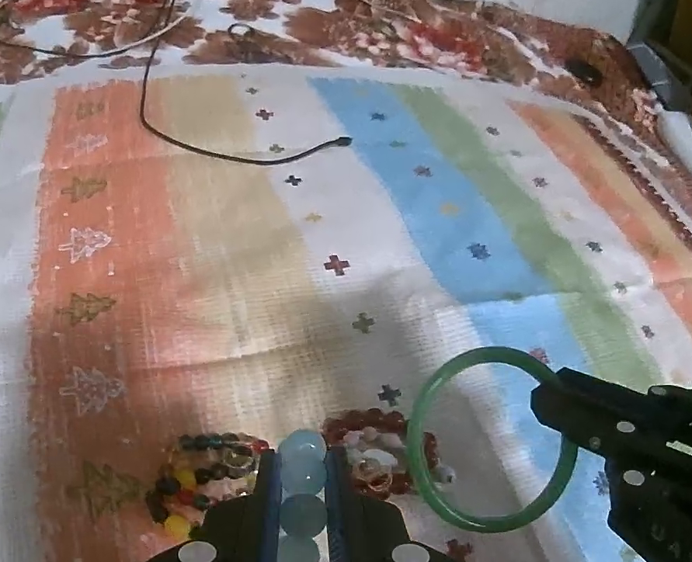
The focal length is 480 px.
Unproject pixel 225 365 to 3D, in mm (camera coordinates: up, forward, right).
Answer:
(-54, 296, -77)

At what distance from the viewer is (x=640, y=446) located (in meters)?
0.125

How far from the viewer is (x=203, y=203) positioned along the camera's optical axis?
390 mm

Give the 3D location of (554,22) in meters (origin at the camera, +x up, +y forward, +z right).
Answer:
(0.665, 0.996, 0.529)

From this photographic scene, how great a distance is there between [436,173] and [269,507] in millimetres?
465

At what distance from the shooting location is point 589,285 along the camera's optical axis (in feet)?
1.498

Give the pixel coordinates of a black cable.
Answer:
(243, 159)

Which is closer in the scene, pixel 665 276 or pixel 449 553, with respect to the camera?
pixel 449 553

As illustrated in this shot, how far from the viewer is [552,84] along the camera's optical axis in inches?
33.65

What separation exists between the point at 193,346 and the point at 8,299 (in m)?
0.146

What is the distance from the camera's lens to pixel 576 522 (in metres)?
0.275

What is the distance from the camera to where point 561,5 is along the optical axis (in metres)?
0.990

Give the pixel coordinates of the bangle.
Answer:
[481, 439]

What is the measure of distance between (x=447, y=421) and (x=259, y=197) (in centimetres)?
24.4

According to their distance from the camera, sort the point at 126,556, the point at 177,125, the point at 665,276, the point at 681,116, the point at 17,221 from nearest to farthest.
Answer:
1. the point at 126,556
2. the point at 17,221
3. the point at 177,125
4. the point at 665,276
5. the point at 681,116

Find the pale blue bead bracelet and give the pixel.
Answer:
(300,497)

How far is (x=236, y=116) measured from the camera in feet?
1.605

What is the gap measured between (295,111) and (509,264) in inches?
11.36

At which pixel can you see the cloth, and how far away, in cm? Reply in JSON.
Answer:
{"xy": [217, 241], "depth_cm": 36.5}

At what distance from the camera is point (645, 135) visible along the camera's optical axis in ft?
2.939

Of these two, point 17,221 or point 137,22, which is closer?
point 17,221
